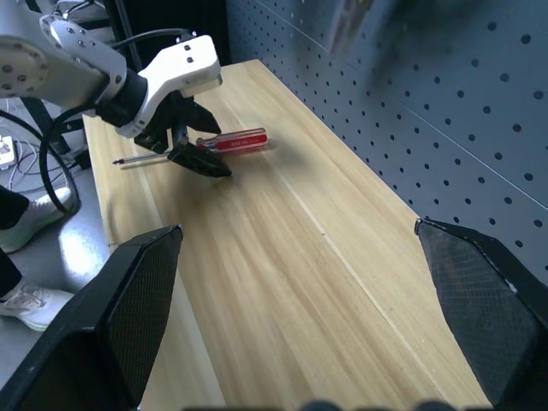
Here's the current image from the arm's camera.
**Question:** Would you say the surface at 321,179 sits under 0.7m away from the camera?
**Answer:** yes

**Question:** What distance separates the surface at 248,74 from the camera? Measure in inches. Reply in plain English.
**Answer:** The surface at 248,74 appears at a camera distance of 20.6in.

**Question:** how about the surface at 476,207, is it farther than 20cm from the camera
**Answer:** yes

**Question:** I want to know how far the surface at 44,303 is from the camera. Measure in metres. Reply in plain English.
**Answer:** The surface at 44,303 has a depth from the camera of 0.983m.

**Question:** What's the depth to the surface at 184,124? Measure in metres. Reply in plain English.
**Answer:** From the viewpoint of this photo, the surface at 184,124 is 0.345m away.

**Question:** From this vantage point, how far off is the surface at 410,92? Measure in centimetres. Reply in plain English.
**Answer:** Seen from the camera, the surface at 410,92 lies at a depth of 31.5cm.

